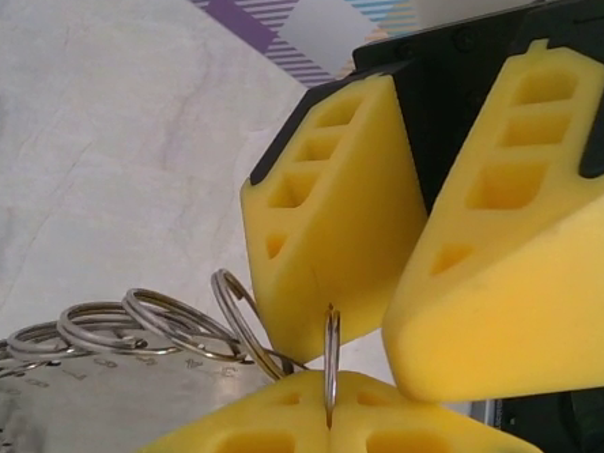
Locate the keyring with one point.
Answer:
[102, 327]

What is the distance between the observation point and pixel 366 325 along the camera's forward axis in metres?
0.109

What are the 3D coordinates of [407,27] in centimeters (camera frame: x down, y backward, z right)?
(-22.2, -58.2, 11.8)

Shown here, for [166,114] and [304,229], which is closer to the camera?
[304,229]

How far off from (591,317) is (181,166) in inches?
16.03

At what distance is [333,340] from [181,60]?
0.469 meters

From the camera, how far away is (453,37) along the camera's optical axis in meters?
0.126

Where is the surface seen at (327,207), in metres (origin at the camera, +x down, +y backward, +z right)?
(-0.004, -0.099, 0.005)

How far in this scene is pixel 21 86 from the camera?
40.9 cm

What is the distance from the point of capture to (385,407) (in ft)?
0.254

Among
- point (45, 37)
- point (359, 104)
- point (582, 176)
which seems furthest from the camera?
point (45, 37)

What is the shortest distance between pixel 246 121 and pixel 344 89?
1.319 feet

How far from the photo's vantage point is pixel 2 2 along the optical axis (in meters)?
0.438

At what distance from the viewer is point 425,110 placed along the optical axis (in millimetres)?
129

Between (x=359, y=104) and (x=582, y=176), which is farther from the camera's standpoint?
(x=359, y=104)

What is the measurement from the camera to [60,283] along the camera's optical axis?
1.154 feet

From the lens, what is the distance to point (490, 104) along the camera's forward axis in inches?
3.57

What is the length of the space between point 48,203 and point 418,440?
36.0 cm
